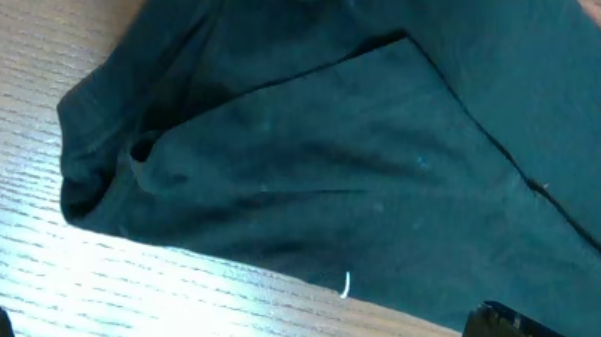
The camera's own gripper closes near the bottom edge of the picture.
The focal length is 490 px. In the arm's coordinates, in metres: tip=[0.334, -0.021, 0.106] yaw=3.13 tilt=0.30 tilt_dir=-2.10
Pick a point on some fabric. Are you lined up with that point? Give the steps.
Fabric: pixel (363, 109)
Where the gripper would land: (197, 185)
Offset right in the image ~ 0.072 m
Offset up in the image ~ 0.033 m
Image right, in the arm's axes = (cos(yaw), sin(yaw)) = (cos(3.13), sin(3.13)) = (-1.000, 0.012)
Image up, in the arm's axes = (-sin(yaw), cos(yaw)) = (-0.012, -1.000)
Move = offset right * image right + offset up * image up = 0.072 * (-1.000, 0.012) + 0.033 * (-0.012, -1.000) = (-0.072, -0.032) m
Goal = tip + move = (0.334, -0.021) + (-0.072, -0.032) = (0.262, -0.053) m
Length of the move = sqrt((-0.072)**2 + (-0.032)**2) = 0.079 m
Lined up (within 0.02 m)? 0.079 >= 0.02, so no
